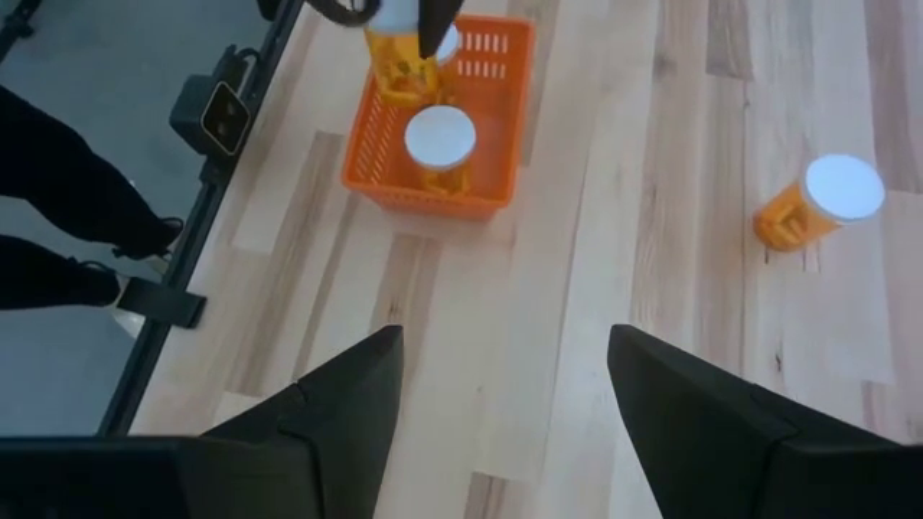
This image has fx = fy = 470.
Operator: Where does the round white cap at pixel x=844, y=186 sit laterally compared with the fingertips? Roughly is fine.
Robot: 0.22 m to the right to line up with the round white cap at pixel x=844, y=186.
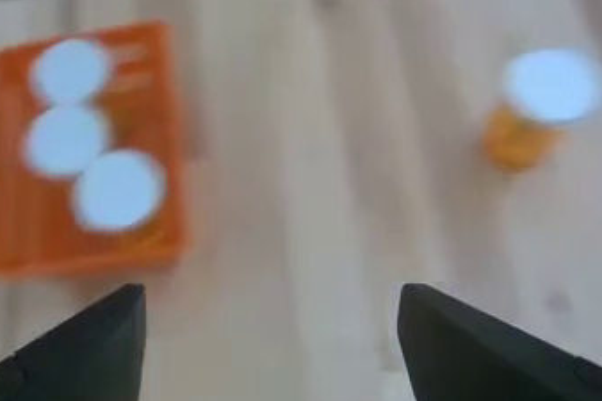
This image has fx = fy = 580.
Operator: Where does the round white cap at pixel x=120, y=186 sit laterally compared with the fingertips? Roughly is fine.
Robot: 0.06 m to the left to line up with the round white cap at pixel x=120, y=186.
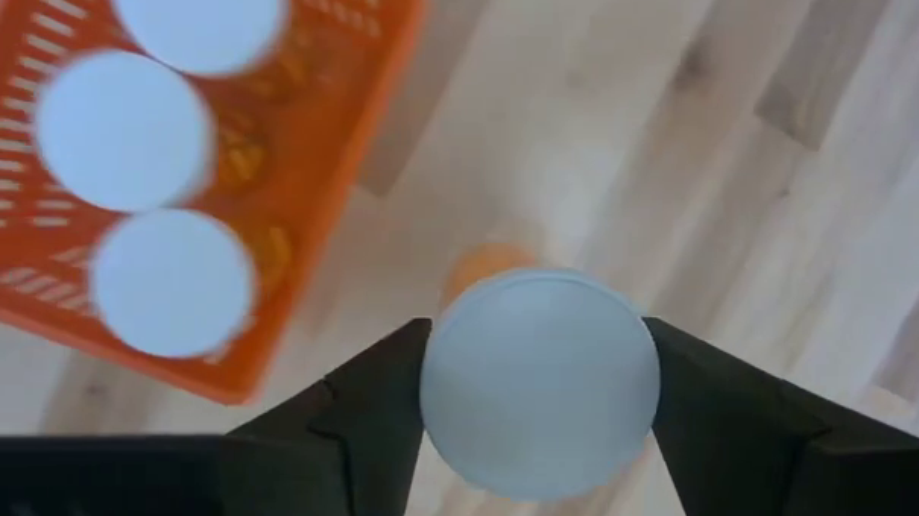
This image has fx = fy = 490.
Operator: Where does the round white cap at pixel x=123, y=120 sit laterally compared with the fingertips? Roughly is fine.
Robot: 0.11 m to the left to line up with the round white cap at pixel x=123, y=120.
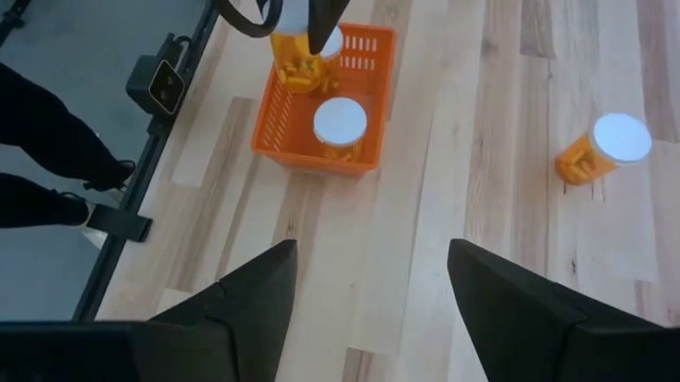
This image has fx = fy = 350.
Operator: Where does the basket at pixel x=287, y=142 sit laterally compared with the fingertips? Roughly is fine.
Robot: 0.07 m to the left to line up with the basket at pixel x=287, y=142.
